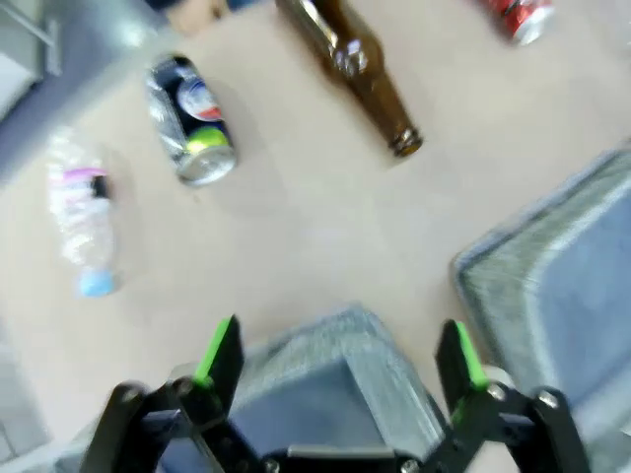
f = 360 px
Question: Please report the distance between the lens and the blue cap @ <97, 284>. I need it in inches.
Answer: 10.7

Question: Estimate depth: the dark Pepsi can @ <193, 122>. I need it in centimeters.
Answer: 26.0

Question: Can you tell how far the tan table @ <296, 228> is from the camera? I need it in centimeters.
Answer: 28.8

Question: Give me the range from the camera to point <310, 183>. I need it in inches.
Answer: 11.4

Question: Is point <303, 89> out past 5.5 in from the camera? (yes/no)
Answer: yes

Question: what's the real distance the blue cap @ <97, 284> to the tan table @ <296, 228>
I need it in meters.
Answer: 0.183

